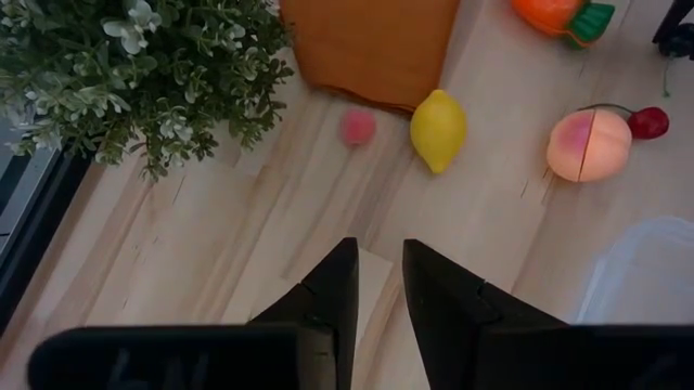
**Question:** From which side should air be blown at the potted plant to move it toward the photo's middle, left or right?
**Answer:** Left

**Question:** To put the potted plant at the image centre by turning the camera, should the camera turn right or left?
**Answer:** Left

